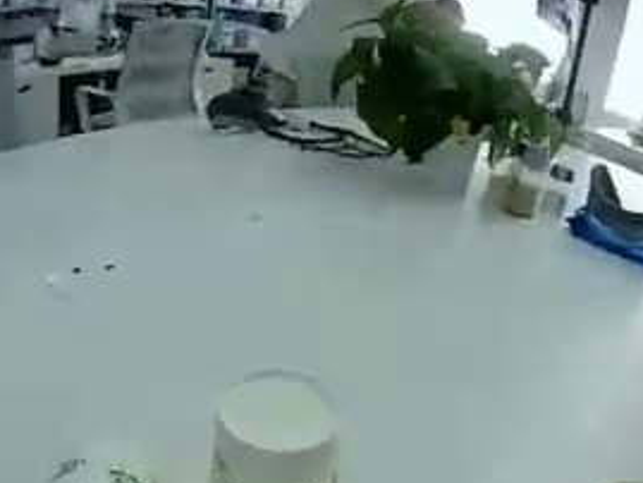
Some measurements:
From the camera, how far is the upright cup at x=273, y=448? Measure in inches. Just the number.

7.1

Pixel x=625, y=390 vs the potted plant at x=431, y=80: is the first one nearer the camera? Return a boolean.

True

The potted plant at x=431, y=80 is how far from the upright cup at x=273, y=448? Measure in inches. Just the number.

24.7

